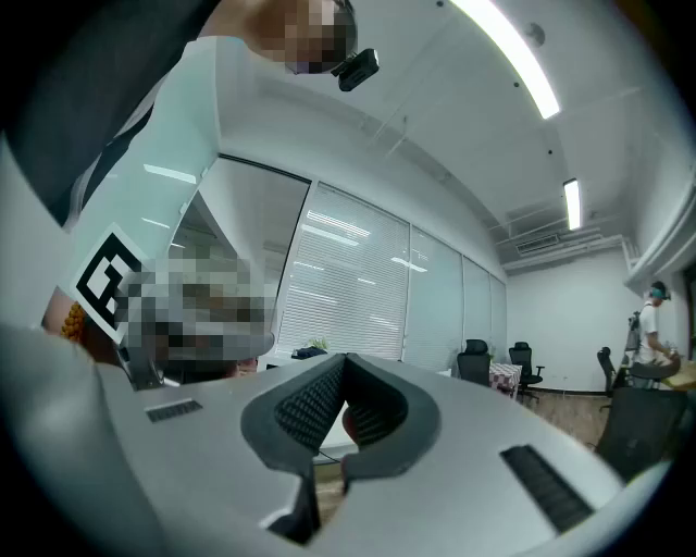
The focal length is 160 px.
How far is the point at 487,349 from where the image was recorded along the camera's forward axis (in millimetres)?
1534

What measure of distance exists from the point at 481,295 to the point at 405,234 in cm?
176.4

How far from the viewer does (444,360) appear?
1.606m

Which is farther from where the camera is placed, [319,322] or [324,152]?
[324,152]

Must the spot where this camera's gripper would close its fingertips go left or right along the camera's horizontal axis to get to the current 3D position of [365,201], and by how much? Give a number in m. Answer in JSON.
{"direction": "right", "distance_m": 0.175}

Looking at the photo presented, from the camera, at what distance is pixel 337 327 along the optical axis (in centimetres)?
120.3

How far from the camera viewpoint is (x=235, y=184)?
4.078 ft

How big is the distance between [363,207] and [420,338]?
4.645 feet

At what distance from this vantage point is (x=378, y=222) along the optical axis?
1566 millimetres

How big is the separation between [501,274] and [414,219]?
2.704 metres

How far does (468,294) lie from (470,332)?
0.534m

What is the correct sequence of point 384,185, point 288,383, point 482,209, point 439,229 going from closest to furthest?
point 288,383, point 384,185, point 439,229, point 482,209

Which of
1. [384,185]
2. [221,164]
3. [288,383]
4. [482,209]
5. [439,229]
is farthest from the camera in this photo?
[482,209]

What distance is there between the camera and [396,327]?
4.668ft

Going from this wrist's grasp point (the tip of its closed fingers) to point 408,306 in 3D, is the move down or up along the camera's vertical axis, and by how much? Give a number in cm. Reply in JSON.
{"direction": "down", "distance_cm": 24.8}

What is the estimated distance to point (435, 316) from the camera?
1.656m

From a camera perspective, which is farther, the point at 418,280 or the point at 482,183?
the point at 482,183

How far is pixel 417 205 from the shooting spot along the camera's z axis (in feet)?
6.004

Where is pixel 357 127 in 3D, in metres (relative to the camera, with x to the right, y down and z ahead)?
(0.111, -1.885, 1.686)

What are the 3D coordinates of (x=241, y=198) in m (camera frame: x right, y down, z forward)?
(-0.965, -0.694, 1.258)

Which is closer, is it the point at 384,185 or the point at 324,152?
the point at 324,152

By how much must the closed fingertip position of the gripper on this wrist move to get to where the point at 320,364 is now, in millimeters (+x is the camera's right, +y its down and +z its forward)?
(-10, 2, -15)

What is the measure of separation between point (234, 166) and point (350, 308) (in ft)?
5.533

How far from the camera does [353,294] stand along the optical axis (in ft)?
4.318

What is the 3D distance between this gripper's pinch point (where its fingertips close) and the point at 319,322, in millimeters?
1106

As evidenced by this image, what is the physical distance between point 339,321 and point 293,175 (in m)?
1.287

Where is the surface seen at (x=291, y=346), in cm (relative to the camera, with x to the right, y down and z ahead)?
(-38.6, 48.7, 103.6)
